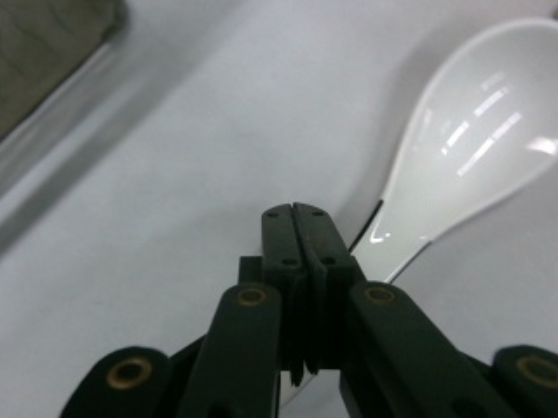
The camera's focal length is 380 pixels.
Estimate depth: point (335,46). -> 125 mm
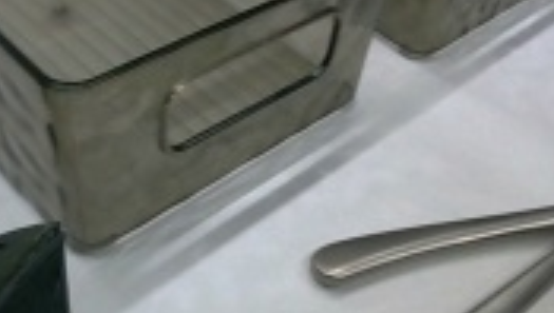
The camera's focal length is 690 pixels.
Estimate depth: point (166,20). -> 341 mm
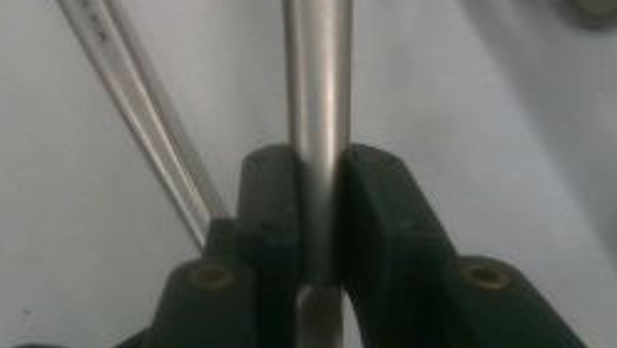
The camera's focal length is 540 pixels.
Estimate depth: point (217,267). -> 68 mm
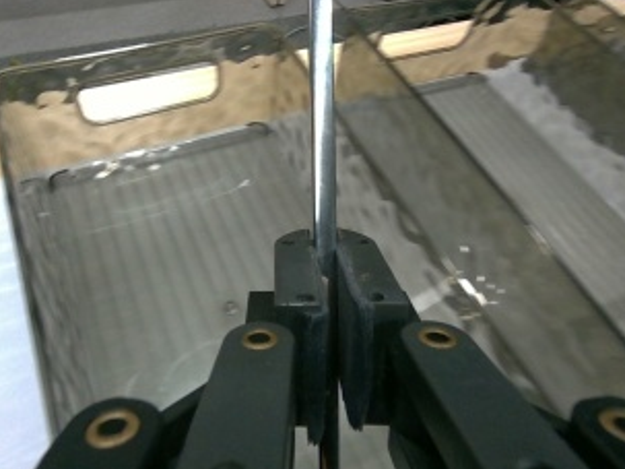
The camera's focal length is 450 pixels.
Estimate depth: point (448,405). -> 58 mm
